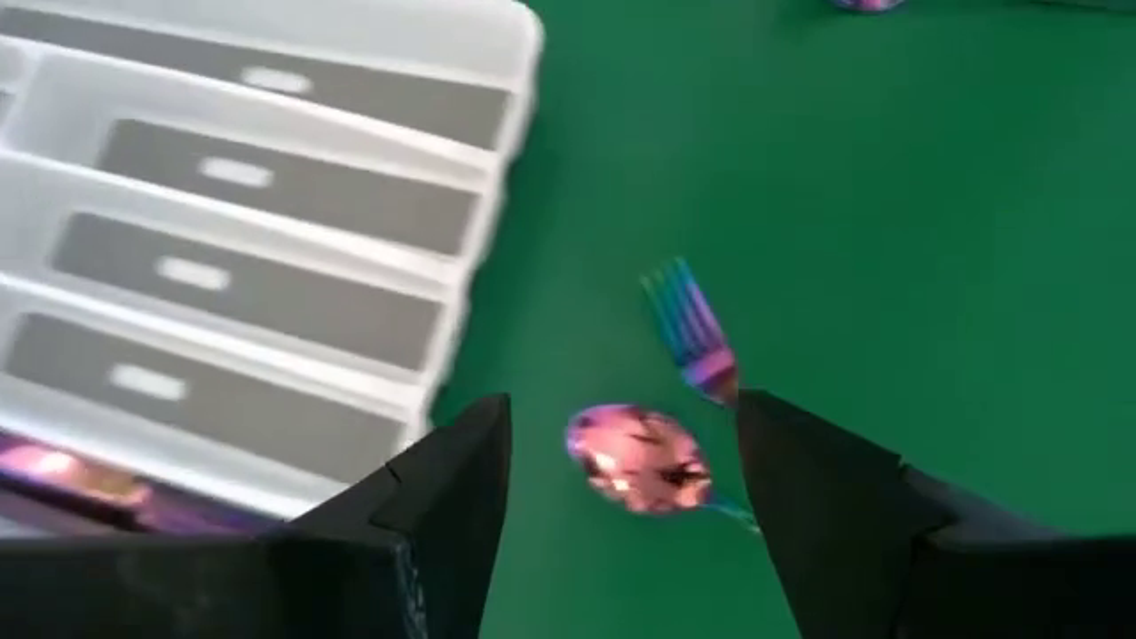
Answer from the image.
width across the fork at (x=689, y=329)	27 mm
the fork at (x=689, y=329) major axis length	70 mm
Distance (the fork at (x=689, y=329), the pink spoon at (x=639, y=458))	68 mm
